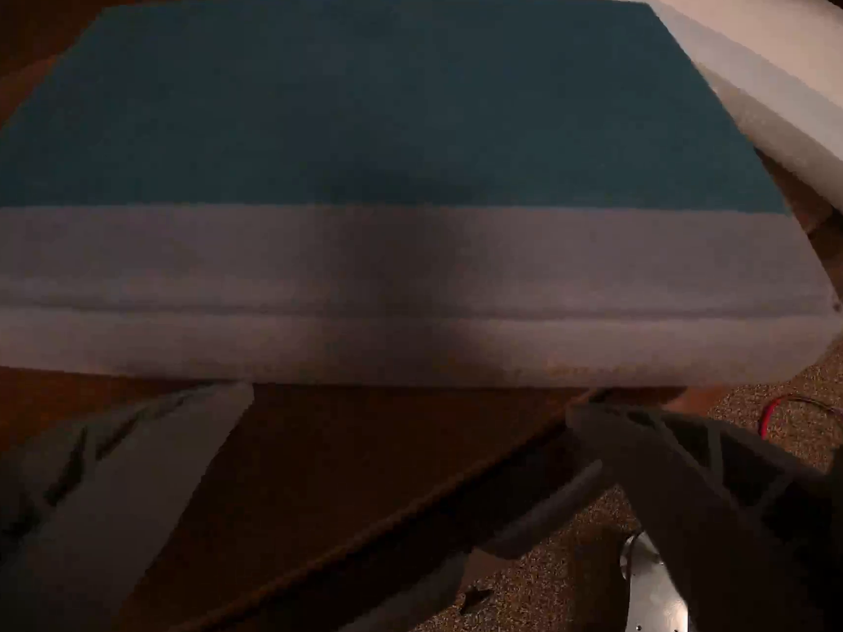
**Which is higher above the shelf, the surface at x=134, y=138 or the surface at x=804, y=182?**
surface at x=134, y=138

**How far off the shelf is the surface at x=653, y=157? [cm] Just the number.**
3.7

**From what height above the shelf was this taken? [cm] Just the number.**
11.4

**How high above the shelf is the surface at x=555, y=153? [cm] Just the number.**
3.7

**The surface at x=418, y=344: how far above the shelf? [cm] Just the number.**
2.8

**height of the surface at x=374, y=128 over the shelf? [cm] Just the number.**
3.7

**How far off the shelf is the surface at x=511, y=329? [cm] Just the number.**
3.4

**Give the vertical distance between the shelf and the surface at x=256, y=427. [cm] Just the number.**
0.0

